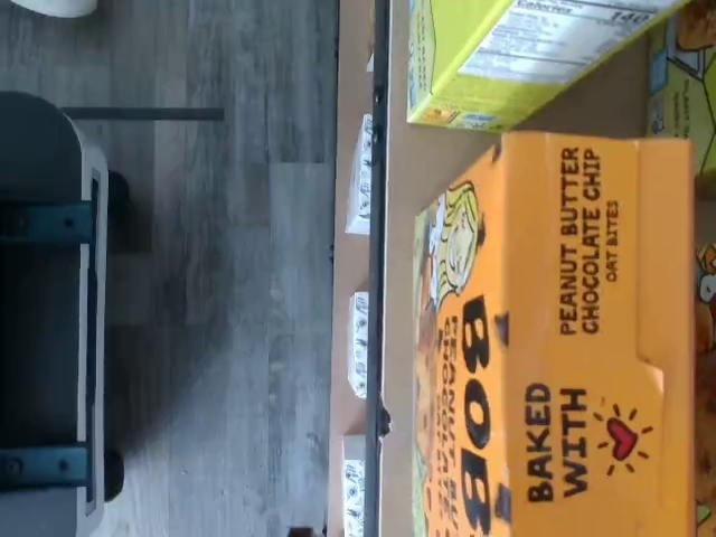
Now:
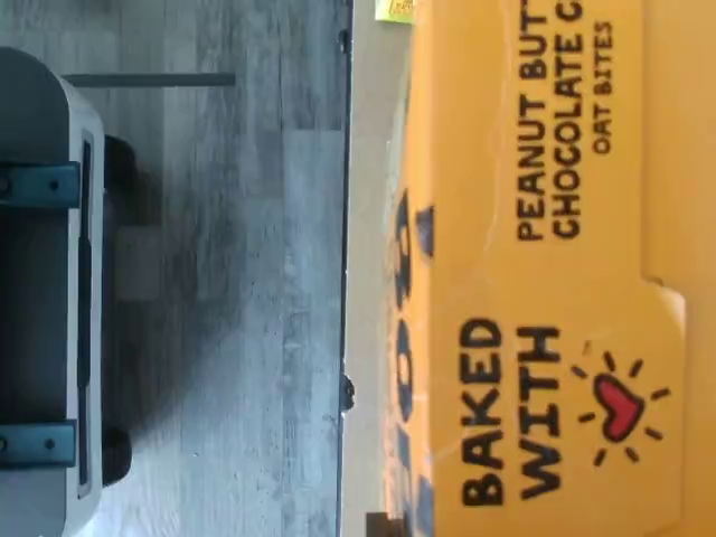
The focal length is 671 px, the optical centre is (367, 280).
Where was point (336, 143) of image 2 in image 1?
[319, 176]
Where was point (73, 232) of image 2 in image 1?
[84, 266]
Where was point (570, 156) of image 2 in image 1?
[592, 282]
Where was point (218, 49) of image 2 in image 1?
[208, 86]
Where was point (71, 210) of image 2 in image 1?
[82, 246]
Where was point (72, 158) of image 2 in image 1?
[84, 197]
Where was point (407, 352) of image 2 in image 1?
[482, 402]
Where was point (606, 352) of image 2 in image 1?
[615, 404]
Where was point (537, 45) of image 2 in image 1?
[572, 214]
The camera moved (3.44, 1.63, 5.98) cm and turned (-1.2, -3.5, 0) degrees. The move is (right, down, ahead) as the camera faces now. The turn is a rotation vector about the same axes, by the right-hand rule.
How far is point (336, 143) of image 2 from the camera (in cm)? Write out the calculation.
Same point in image 1: (319, 176)
Lens distortion: small
With the camera's turn undone = (319, 176) rotated by (1.2, 3.5, 0) degrees = (360, 162)
Parallax in x = 360 - 336 = 24 px
Pixels from centre = 360 - 367 = -7 px
Depth = (focal length * move right - pixels from centre * move ahead) / parallax = (671 * 3.44 - (-7) * 5.98) / 24 = (2308.24 - (-41.86)) / 24 = 2350.1 / 24 = 97.9 cm
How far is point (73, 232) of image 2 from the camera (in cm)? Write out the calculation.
Same point in image 1: (84, 266)
Lens distortion: small
With the camera's turn undone = (84, 266) rotated by (1.2, 3.5, 0) degrees = (131, 252)
Parallax in x = 131 - 73 = 58 px
Pixels from centre = 131 - 367 = -236 px
Depth = (focal length * move right - pixels from centre * move ahead) / parallax = (671 * 3.44 - (-236) * 5.98) / 58 = (2308.24 - (-1411.28)) / 58 = 3719.52 / 58 = 64.1 cm
